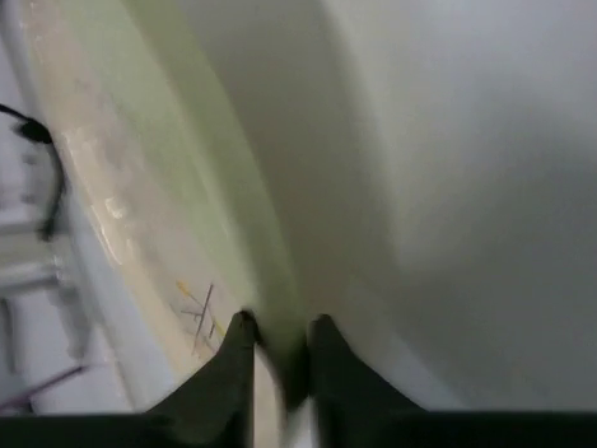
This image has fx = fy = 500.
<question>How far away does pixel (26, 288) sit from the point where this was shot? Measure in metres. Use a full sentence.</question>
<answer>Pixel (26, 288) lies at roughly 0.44 m from the camera.</answer>
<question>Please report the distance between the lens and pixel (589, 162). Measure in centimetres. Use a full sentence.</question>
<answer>The distance between the lens and pixel (589, 162) is 10 cm.</answer>
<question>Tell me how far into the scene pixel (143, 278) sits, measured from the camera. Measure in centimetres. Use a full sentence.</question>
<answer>In this image, the depth of pixel (143, 278) is roughly 26 cm.</answer>
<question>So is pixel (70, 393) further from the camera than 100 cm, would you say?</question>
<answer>nope</answer>
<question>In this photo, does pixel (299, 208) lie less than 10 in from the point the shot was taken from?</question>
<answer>yep</answer>
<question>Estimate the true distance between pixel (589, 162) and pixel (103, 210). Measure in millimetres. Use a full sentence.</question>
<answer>The 3D distance between pixel (589, 162) and pixel (103, 210) comes to 234 mm.</answer>
